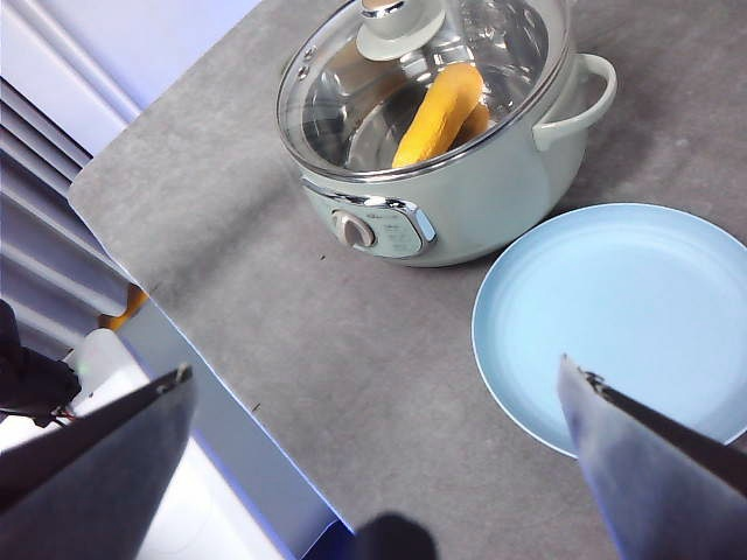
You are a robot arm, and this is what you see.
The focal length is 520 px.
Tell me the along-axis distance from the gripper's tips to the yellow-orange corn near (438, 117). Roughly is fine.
348 millimeters

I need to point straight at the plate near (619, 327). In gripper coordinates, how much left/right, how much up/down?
Right by 172 millimeters, down by 99 millimeters

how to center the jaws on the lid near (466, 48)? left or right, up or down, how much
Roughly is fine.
Right by 76 millimeters, up by 94 millimeters

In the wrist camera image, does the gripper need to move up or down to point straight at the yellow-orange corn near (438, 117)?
Up

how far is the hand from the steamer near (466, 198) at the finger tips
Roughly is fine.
266 millimeters

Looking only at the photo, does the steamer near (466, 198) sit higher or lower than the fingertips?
Higher

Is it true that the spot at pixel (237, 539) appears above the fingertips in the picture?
No

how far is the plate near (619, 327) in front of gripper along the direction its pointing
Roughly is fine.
229 millimeters

